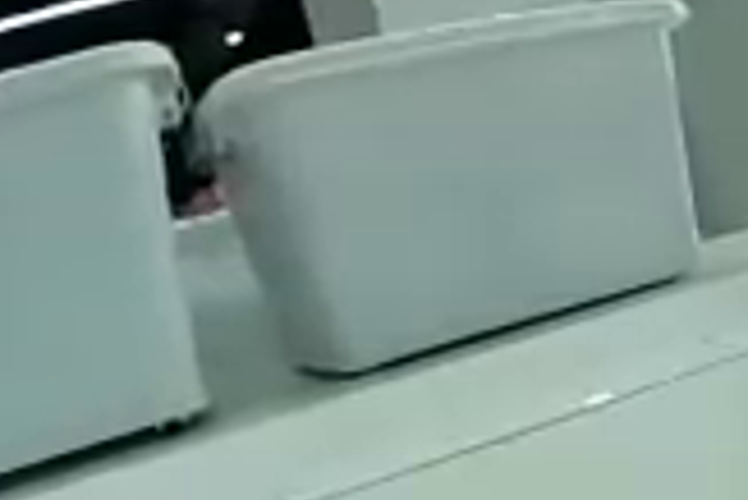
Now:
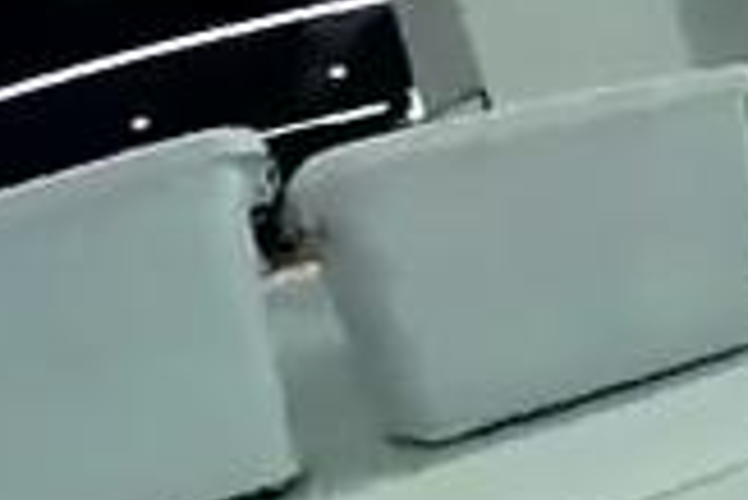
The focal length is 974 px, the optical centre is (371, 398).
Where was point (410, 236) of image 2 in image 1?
[326, 158]
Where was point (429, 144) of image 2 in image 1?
[348, 63]
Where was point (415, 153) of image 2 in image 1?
[334, 72]
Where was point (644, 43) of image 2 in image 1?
[549, 5]
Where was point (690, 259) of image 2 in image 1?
[610, 189]
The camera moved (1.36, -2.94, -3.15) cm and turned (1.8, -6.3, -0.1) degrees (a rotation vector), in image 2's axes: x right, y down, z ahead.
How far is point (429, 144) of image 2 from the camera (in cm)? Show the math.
Same point in image 1: (348, 63)
Lens distortion: too large to triangulate
Depth ≈ 71.5 cm
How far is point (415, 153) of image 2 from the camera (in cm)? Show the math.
Same point in image 1: (334, 72)
Lens distortion: too large to triangulate
Depth ≈ 71.4 cm
